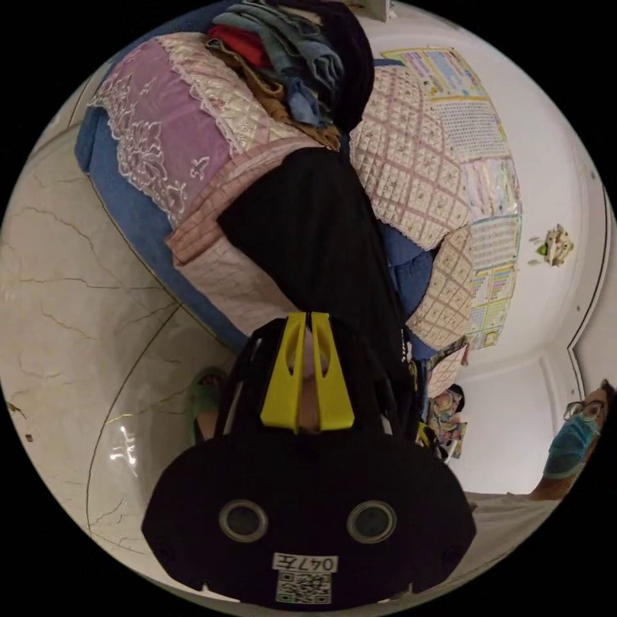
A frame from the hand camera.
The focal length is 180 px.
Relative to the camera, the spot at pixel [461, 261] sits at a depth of 1.13 m.
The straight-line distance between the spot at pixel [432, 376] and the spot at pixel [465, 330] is 0.77 m.
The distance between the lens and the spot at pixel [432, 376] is 2.02 m.
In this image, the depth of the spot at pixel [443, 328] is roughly 1.52 m.
